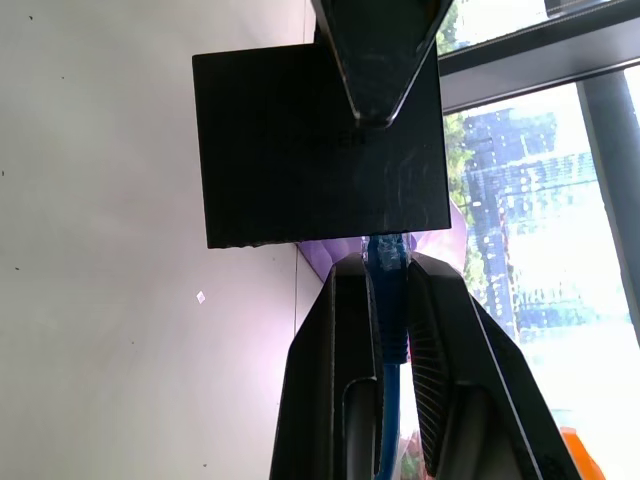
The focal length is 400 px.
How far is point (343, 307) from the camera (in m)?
0.076
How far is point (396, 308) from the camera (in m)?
0.091
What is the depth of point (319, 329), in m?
0.071
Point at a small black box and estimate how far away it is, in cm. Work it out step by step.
Location: (292, 174)
Opposite edges: (200, 151), (442, 131)
Size in pixels = sqrt((442 - 200)^2 + (151 - 131)^2) = 243 px
Actual size: about 5.0 cm
Distance = focal length * actual size / size in pixels = 400 * 5.0 / 243 = 8.2 cm
